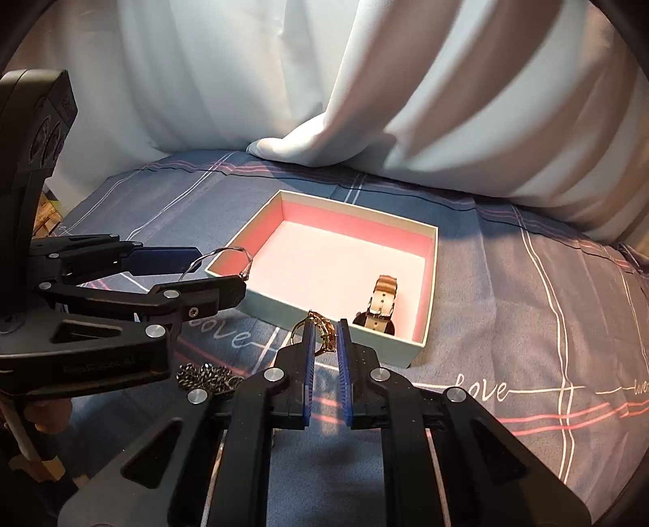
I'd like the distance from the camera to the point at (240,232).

25.3 centimeters

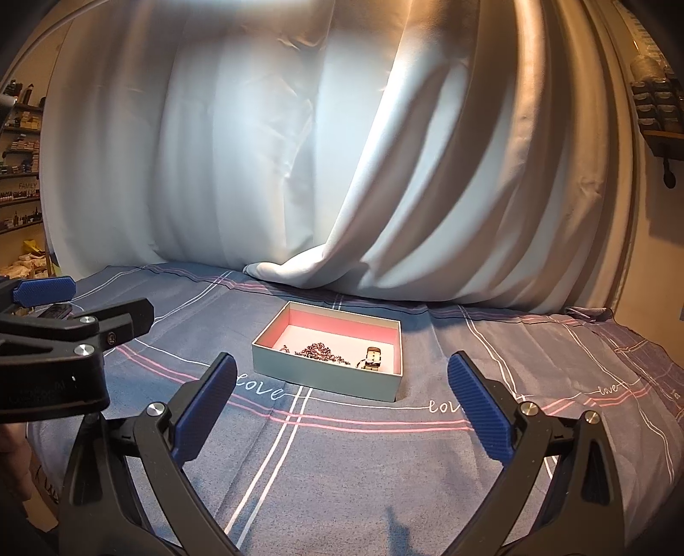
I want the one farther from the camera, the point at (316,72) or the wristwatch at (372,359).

the point at (316,72)

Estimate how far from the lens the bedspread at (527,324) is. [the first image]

20.1 centimeters

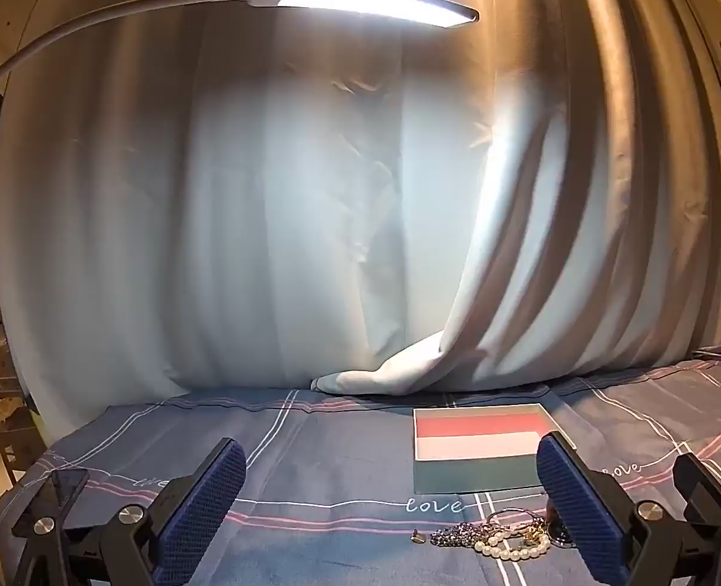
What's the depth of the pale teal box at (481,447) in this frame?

46.9 centimeters

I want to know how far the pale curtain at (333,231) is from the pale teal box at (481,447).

43.2 centimeters

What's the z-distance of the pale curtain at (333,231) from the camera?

63.7 centimeters

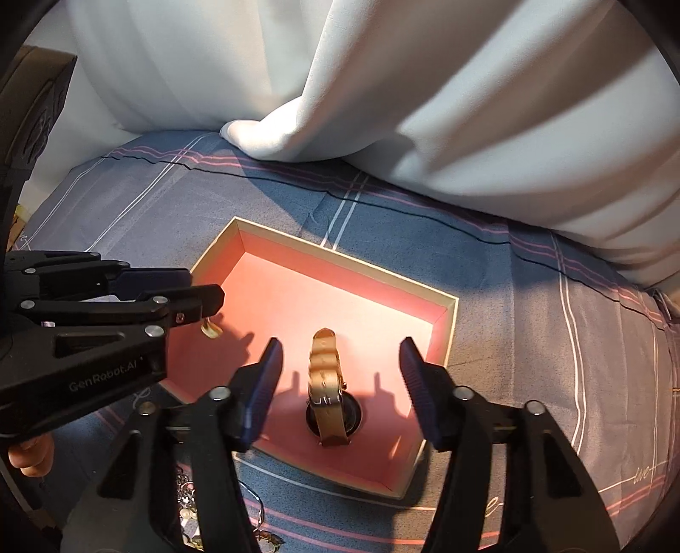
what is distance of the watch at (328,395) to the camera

13.2 centimeters

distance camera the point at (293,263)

23.6 centimeters

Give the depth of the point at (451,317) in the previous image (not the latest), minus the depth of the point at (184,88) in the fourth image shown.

26.5 centimeters

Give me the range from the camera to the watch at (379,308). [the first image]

18.4 centimeters

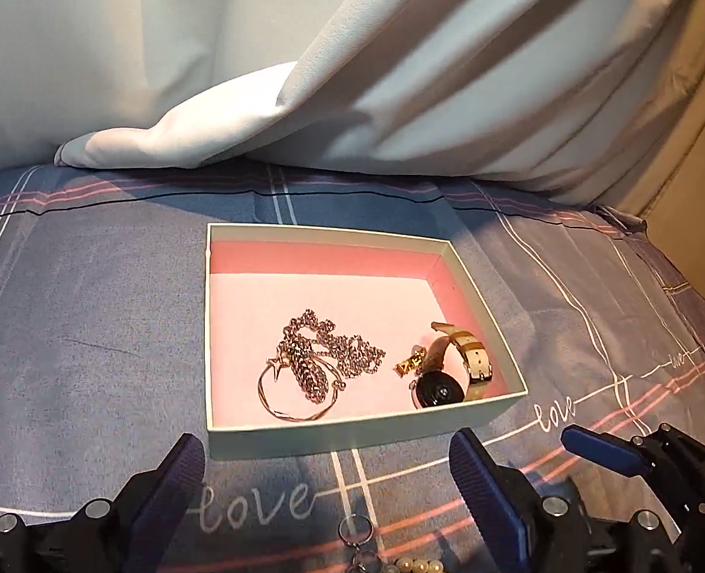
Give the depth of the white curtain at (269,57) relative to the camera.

27.2 centimeters

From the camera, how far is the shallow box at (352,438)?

19.0 centimeters

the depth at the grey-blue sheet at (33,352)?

17.4 centimeters

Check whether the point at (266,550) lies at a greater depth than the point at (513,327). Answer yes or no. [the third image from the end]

no

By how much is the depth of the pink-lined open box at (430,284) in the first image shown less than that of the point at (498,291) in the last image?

12.8 centimeters

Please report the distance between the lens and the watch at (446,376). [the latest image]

25.5 centimeters

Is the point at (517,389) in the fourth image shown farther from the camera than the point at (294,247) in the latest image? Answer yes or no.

no

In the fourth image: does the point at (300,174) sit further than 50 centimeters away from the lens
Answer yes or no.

no

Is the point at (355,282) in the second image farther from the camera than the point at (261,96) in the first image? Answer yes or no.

yes

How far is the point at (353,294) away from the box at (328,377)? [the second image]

30.3 centimeters

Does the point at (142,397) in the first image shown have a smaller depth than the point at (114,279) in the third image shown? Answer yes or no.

yes

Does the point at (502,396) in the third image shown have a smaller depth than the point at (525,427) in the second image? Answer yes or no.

no

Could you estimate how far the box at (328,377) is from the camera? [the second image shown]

32.2 centimeters

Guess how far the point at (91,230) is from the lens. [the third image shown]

54.6 centimeters

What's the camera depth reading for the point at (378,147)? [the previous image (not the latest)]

23.8 centimeters

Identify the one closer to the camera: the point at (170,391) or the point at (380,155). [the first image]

the point at (170,391)

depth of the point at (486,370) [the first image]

18.1 centimeters

